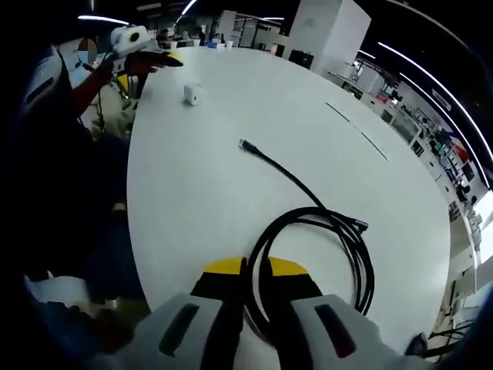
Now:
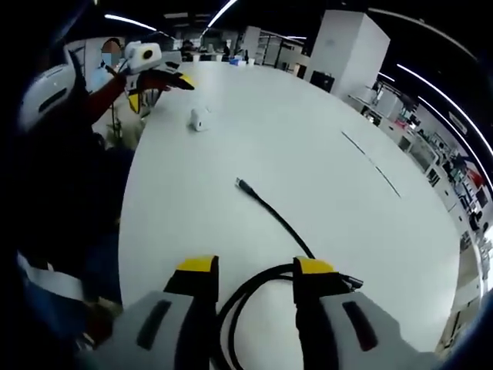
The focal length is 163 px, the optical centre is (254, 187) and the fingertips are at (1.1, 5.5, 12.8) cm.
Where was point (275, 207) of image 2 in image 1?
[278, 163]
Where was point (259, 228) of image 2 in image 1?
[268, 181]
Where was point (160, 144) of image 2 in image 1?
[158, 119]
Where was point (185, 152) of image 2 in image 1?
[182, 124]
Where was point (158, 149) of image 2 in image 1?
[156, 124]
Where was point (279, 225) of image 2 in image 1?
[285, 178]
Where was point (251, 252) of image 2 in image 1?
[263, 205]
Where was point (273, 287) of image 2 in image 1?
[290, 233]
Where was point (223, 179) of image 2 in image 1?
[226, 143]
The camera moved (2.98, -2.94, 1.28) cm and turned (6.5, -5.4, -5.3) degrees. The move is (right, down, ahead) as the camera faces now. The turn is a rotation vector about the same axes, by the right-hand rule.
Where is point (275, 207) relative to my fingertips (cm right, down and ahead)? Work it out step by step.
Match in image 1: (278, 163)
Lens distortion: small
Without the rotation = (278, 163) rotated by (-6.5, 5.4, 5.3) degrees = (295, 184)
Disparity in y = 184 - 207 = -23 px
Pixels from centre = 184 - 187 = -3 px
Depth = (focal length * move down - pixels from centre * move ahead) / disparity = (163 * (-2.94) - (-3) * 1.28) / (-23) = (-479.22 - (-3.84)) / (-23) = -475.38 / (-23) = 20.7 cm
Right of the camera = (x - centre x) * depth / focal length = (275 - 254) * 20.7 / 163 = 2.7 cm
Down from the camera = (y - centre y) * depth / focal length = (207 - 187) * 20.7 / 163 = 2.5 cm
Offset = (right, down, depth) - fingertips = (2.7, 2.5, 20.7) - (1.1, 5.5, 12.8) = (1.6, -3.0, 7.9) cm
Between the fingers? no
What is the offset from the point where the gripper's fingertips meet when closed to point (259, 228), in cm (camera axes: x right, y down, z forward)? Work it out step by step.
Match in image 1: (268, 181)
Lens distortion: small
Without the rotation = (268, 181) rotated by (-6.5, 5.4, 5.3) degrees = (283, 202)
Disparity in y = 202 - 228 = -26 px
Pixels from centre = 202 - 187 = 15 px
Depth = (focal length * move down - pixels from centre * move ahead) / disparity = (163 * (-2.94) - 15 * 1.28) / (-26) = (-479.22 - 19.2) / (-26) = -498.42 / (-26) = 19.2 cm
Right of the camera = (x - centre x) * depth / focal length = (259 - 254) * 19.2 / 163 = 0.6 cm
Down from the camera = (y - centre y) * depth / focal length = (228 - 187) * 19.2 / 163 = 4.8 cm
Offset = (right, down, depth) - fingertips = (0.6, 4.8, 19.2) - (1.1, 5.5, 12.8) = (-0.5, -0.7, 6.4) cm
Between the fingers? no
